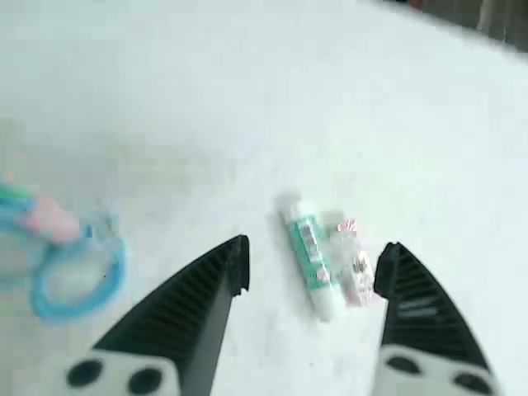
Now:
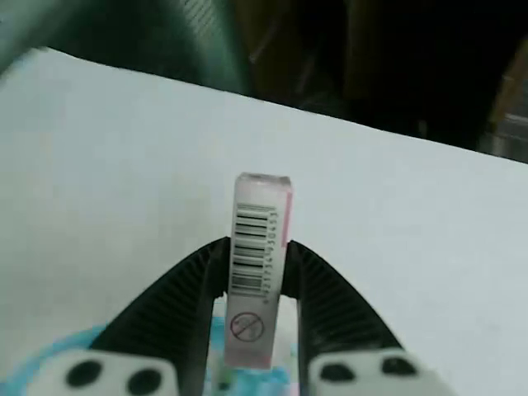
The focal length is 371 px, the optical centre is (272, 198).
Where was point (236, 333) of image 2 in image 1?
moved
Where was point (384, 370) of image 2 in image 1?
on the gripper
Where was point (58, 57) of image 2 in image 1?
out of view
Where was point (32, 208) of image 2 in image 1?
out of view
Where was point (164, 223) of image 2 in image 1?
out of view
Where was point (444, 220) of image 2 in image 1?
[351, 78]
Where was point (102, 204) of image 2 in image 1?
out of view
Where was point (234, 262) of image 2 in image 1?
moved
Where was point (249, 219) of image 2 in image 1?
moved
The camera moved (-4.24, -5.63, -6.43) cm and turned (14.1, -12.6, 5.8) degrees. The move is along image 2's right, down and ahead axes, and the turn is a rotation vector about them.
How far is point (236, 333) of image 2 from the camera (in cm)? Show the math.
Same point in image 1: it moved, so can't triangulate
Depth by eye ≈ 13.9 cm
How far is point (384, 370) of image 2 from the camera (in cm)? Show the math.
Same point in image 1: it moves with the camera, so can't triangulate
Depth by eye ≈ 7.7 cm
